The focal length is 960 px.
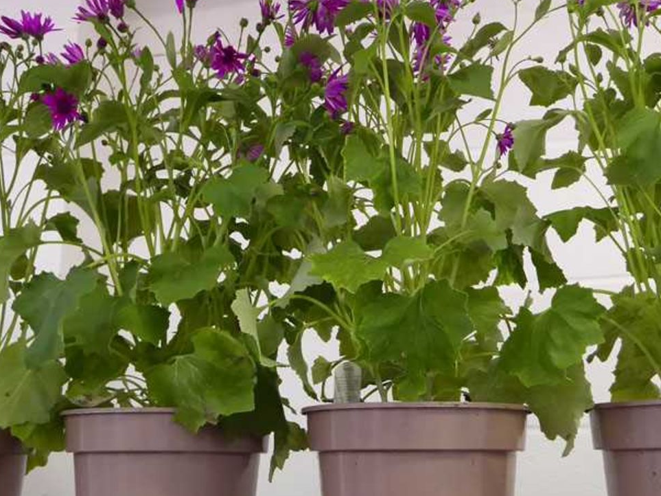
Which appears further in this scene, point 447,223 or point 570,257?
point 570,257

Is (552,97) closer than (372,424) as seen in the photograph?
No

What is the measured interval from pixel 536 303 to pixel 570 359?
736 millimetres

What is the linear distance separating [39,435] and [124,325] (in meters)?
0.15

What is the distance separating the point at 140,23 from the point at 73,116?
0.91 m

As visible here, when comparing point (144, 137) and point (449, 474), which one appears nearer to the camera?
point (449, 474)

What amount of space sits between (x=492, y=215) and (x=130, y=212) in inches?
13.7

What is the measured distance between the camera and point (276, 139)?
777mm

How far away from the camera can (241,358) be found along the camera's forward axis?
0.71 meters

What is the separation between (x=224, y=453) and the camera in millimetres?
725

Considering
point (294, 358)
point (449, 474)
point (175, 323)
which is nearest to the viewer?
point (449, 474)

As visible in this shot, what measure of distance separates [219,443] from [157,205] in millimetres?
238

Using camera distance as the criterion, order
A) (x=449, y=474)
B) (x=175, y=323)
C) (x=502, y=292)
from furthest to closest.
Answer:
(x=502, y=292)
(x=175, y=323)
(x=449, y=474)

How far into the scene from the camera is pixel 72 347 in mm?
763

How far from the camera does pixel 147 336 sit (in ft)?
2.36

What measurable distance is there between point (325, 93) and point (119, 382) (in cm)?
43

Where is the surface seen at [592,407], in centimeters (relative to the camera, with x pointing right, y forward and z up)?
(18, 67, -11)

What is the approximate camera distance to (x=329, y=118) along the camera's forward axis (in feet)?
2.57

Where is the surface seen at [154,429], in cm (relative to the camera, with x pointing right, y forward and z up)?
(-13, 70, -13)

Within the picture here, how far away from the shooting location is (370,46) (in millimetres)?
743

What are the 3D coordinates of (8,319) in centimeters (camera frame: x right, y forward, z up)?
(-49, 149, -11)

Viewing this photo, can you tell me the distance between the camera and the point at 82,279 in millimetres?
721

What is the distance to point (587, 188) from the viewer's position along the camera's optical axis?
1391 millimetres
